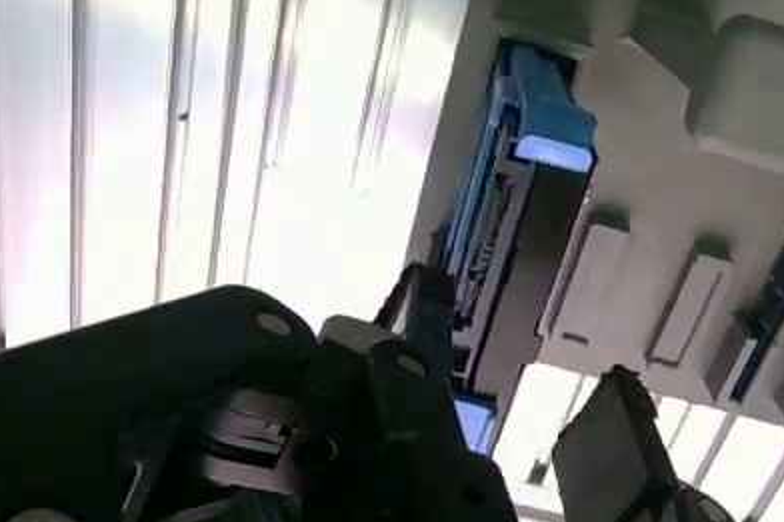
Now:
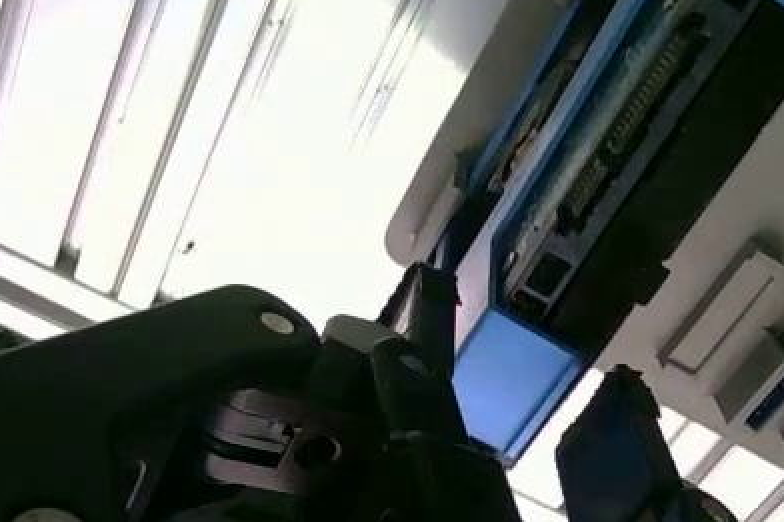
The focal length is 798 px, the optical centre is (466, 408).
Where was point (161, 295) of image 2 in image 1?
hidden
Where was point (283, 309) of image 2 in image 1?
on the gripper
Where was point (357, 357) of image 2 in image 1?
on the gripper
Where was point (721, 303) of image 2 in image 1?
[683, 302]
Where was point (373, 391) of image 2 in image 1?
on the gripper
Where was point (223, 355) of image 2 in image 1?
on the gripper
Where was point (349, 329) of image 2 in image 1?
on the gripper
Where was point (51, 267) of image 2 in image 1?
hidden
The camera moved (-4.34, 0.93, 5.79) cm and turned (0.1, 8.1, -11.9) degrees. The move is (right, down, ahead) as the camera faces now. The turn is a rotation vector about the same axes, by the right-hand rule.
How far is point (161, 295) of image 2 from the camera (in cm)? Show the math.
Same point in image 1: hidden, so can't triangulate
Depth by eye ≈ 32.4 cm
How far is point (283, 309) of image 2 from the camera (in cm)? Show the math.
Same point in image 1: it moves with the camera, so can't triangulate
Depth by eye ≈ 11.0 cm
